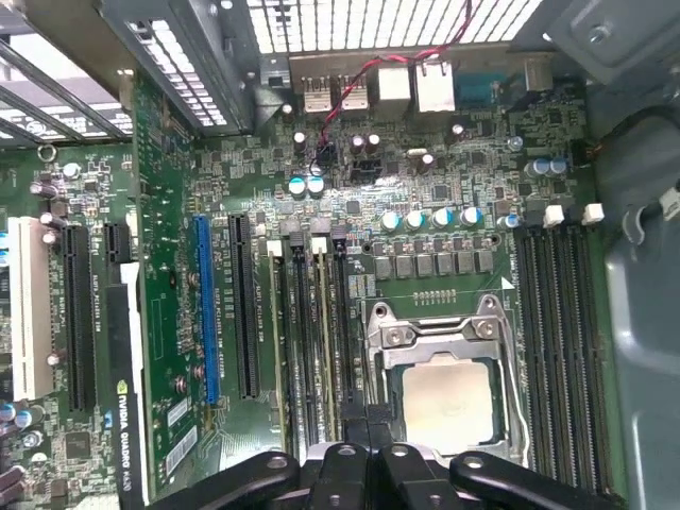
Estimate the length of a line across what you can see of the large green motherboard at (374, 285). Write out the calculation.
Actual size ≈ 28.2 cm
Endpoints: (50, 294), (602, 279)
Size in the image = √((602 − 50)² + (294 − 279)²) = 552 px
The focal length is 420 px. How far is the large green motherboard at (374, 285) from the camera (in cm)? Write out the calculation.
Depth = focal length × actual size ÷ size in the image = 420 × 28.2 ÷ 552 = 21.5 cm
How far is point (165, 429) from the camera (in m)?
0.149
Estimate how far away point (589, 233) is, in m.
0.215
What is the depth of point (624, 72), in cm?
16.6
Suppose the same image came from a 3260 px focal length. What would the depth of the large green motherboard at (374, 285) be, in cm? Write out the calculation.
Depth = focal length × actual size ÷ size in the image = 3260 × 28.2 ÷ 552 = 166.5 cm
